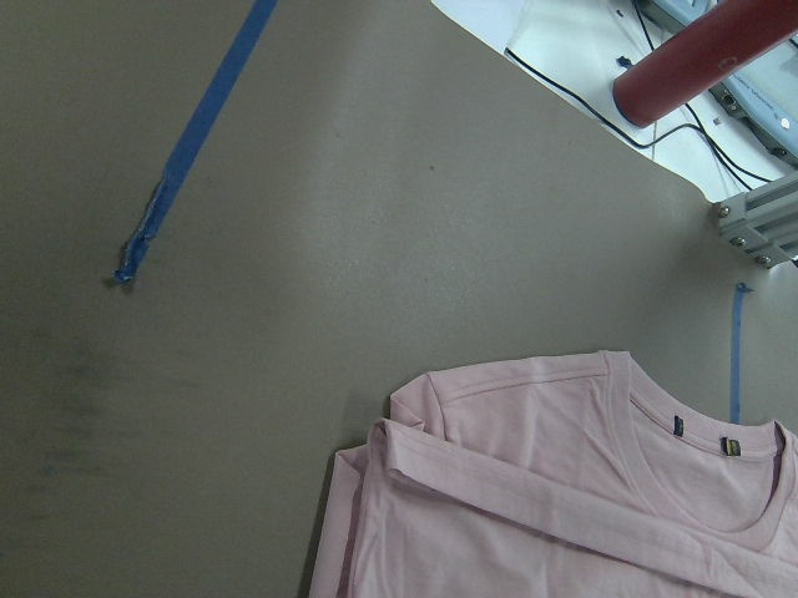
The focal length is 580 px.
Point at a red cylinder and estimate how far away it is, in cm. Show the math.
Location: (738, 30)
Opposite edges: (689, 26), (723, 78)
Size in pixels = sqrt((723 - 689)**2 + (78 - 26)**2) = 62 px
True size ~ 6.0 cm
Distance from the camera = focal length * true size / size in pixels = 580 * 6.0 / 62 = 56.1 cm
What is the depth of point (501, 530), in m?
0.29
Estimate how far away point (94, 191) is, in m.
0.25
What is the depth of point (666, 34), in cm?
72.7
